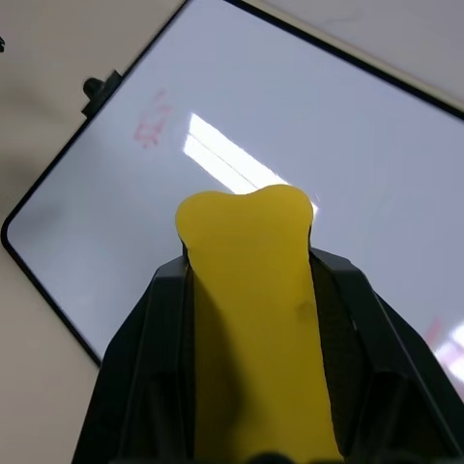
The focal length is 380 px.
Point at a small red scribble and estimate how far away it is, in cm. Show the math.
Location: (153, 118)
Edge pixels: (142, 145), (165, 90)
Size in the image = √((165 − 142)² + (145 − 90)²) = 60 px
Physical size ≈ 3.4 cm
Depth = focal length × physical size ÷ size in the image = 380 × 3.4 ÷ 60 = 21.5 cm
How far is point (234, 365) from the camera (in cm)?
8.5
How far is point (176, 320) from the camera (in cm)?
6.9
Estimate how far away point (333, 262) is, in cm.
8.8
